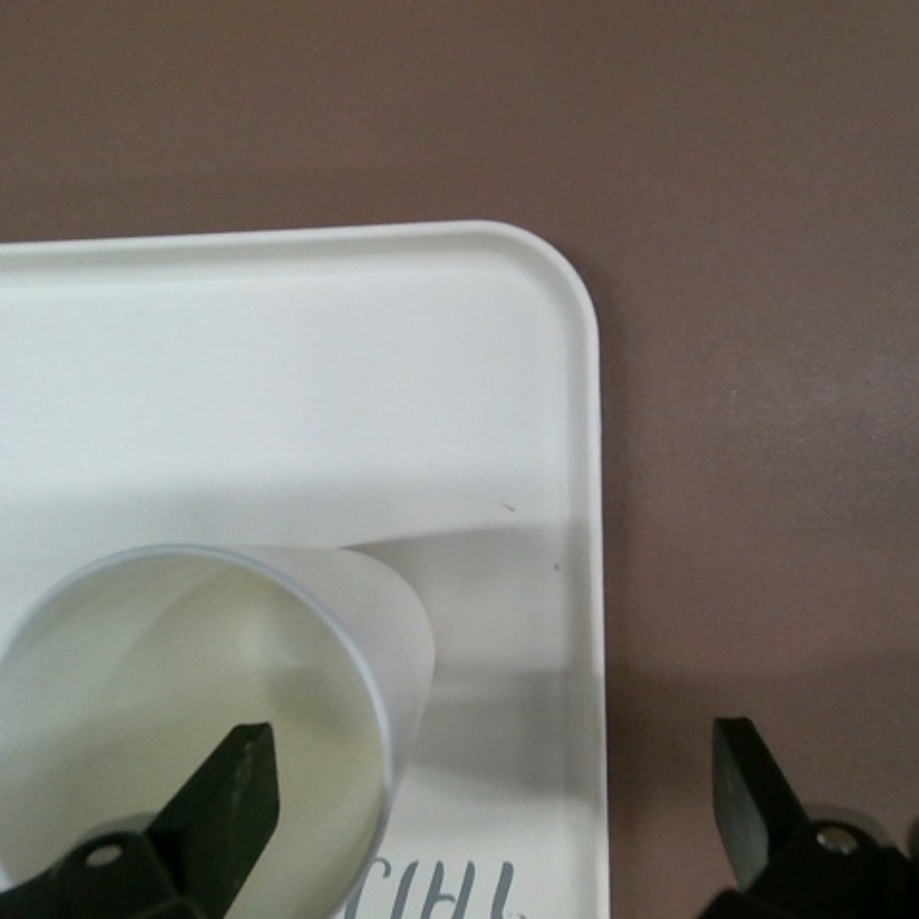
fingertips—the cup distance (inches)? Reply in plain English. -> The Euclidean distance from the gripper fingertips to the cup is 3.3 in.
Must the jaws be moved left so they line up with the tray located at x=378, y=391? Yes or no? -> yes
up or down, gripper frame, gripper line to the tray, how far
Report lengths in inches. Reply in plain English. -> The up/down move of the end effector in its own frame that lines it up with the tray is 2.9 in up.
